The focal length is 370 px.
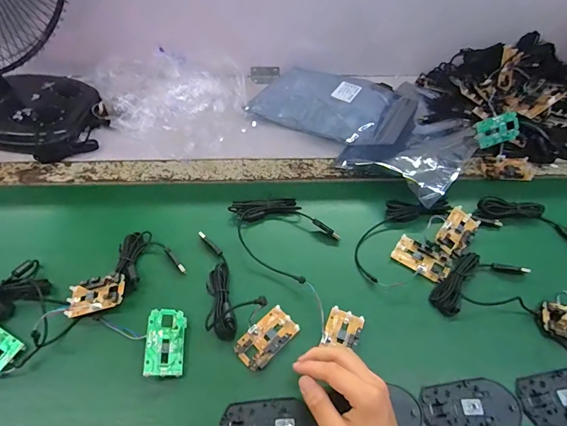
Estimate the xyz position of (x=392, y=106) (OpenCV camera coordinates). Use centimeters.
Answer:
(20.4, -19.8, 69.7)

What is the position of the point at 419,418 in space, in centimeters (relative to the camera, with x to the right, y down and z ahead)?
(15.4, 23.3, 42.3)

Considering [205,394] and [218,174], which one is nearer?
[205,394]

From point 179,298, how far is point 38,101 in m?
0.468

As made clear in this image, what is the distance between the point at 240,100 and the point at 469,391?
598 mm

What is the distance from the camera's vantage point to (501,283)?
1.751 feet

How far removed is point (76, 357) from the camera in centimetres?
46.7

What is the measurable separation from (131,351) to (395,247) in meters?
0.387

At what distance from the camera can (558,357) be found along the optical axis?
0.472m

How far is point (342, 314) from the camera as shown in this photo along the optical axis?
0.489 m

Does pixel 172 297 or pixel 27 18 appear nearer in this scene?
pixel 172 297

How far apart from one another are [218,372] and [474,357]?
1.039ft

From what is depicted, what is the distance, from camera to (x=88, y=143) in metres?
0.665

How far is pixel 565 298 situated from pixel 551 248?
0.091 m

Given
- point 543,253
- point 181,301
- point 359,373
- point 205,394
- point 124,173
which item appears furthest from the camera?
point 124,173

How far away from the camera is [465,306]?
1.624 feet

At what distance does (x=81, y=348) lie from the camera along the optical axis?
474 millimetres

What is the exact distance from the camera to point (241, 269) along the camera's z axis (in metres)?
0.535

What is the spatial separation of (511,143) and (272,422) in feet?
1.994

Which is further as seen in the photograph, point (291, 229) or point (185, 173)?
point (185, 173)

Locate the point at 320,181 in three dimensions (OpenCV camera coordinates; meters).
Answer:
(0.062, -0.053, 0.630)

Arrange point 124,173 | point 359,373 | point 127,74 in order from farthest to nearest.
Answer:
point 127,74
point 124,173
point 359,373

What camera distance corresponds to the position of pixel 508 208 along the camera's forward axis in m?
0.587
